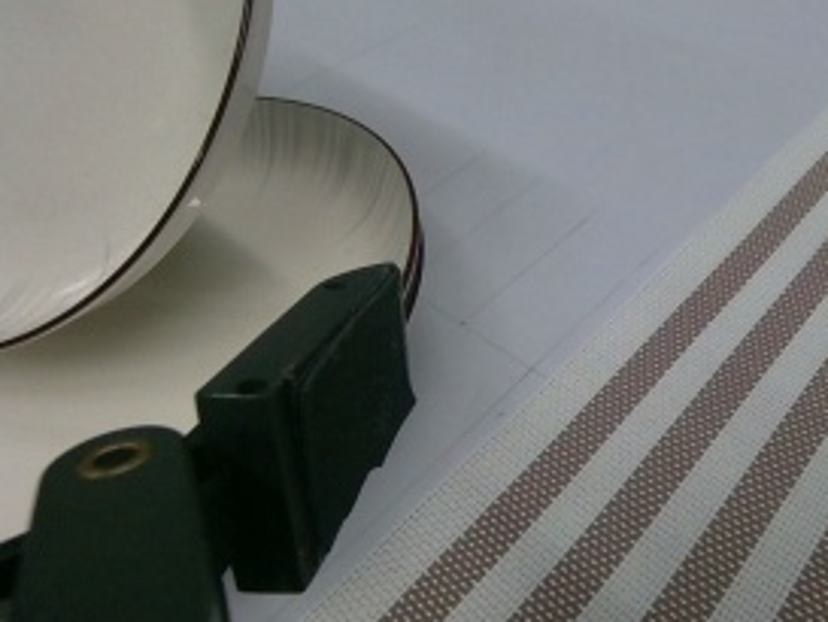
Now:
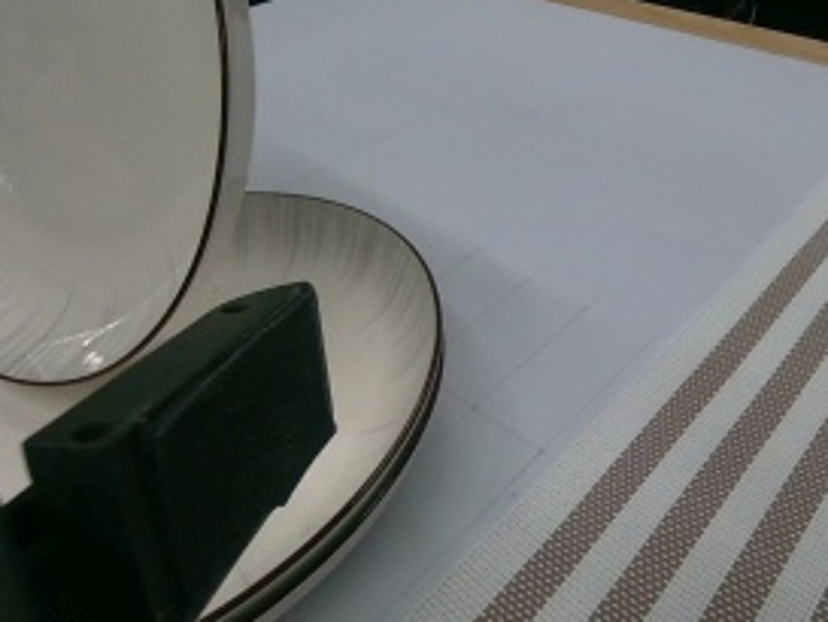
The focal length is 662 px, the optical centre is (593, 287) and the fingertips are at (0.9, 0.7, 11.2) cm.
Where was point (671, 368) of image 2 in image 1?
[671, 287]
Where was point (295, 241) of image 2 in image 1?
[276, 147]
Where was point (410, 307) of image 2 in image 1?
[390, 215]
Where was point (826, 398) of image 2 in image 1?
out of view
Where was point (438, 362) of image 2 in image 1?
[413, 272]
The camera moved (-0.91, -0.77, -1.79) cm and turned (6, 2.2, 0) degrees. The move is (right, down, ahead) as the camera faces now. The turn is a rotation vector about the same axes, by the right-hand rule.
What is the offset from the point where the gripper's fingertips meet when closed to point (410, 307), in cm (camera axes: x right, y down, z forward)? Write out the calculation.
Same point in image 1: (390, 215)
Lens distortion: small
With the camera's turn undone = (390, 215) rotated by (-6, -2.2, 0) degrees = (363, 284)
Disparity in x = 363 - 410 = -47 px
Pixels from centre = 363 - 593 = -230 px
Depth = (focal length · move right - pixels from centre · move ahead) / disparity = (662 · (-0.91) - (-230) · (-1.79)) / (-47) = (-602.42 - 411.7) / (-47) = -1014.12 / (-47) = 21.6 cm
Right of the camera = (x - centre x) · depth / focal length = (410 - 593) · 21.6 / 662 = -6.0 cm
Down from the camera = (y - centre y) · depth / focal length = (307 - 287) · 21.6 / 662 = 0.7 cm
From the fingertips = (right, down, depth) - fingertips = (-6.0, 0.7, 21.6) - (0.9, 0.7, 11.2) = (-6.9, 0.0, 10.4) cm
Would the fingertips close on that exact spot? no
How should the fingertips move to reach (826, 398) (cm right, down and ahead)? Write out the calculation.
Same point in image 1: out of view, so can't triangulate
Estimated depth ≈ 22.1 cm
Right of the camera = (x - centre x) · depth / focal length = (826 - 593) · 22.1 / 662 = 7.8 cm
Down from the camera = (y - centre y) · depth / focal length = (398 - 287) · 22.1 / 662 = 3.7 cm
From the fingertips = (right, down, depth) - fingertips = (7.8, 3.7, 22.1) - (0.9, 0.7, 11.2) = (6.9, 3.0, 10.9) cm
Would the fingertips close on that exact spot? no
